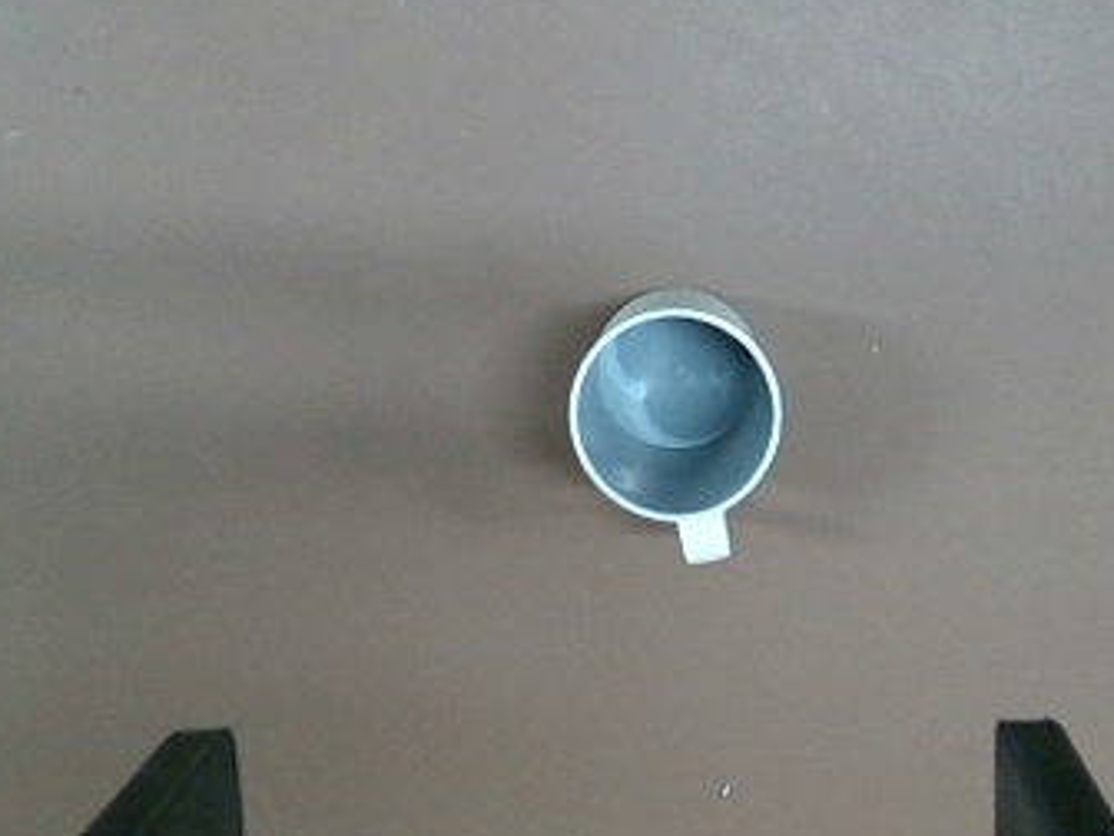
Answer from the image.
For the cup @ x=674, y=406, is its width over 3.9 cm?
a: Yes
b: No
a
